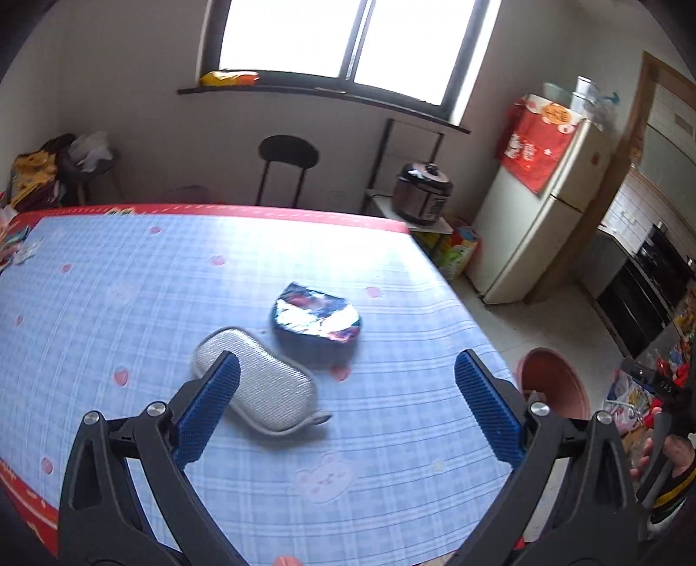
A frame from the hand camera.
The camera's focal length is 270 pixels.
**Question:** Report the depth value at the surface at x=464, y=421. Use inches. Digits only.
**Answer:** 11.8

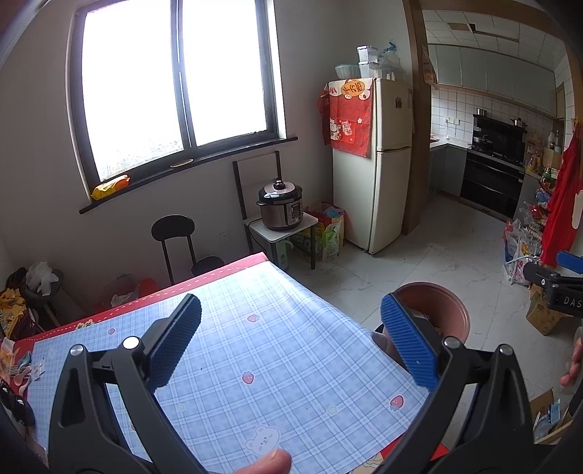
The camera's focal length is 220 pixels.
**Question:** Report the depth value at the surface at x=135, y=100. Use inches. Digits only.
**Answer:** 37.0

